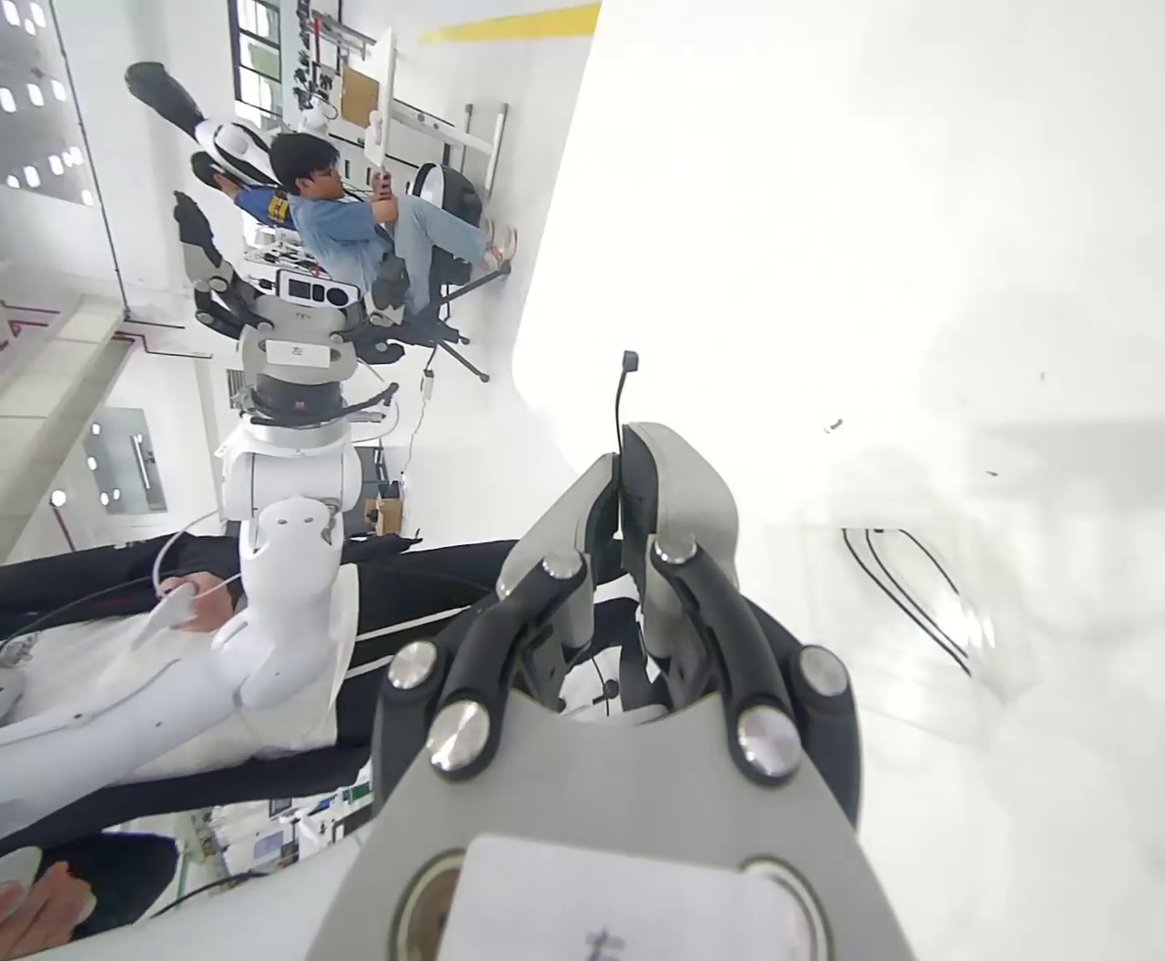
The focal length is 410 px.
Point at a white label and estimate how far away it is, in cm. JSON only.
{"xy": [629, 898], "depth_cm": 4.3}
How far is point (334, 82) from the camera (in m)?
2.150
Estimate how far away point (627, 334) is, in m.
0.410
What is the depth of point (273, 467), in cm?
36.6
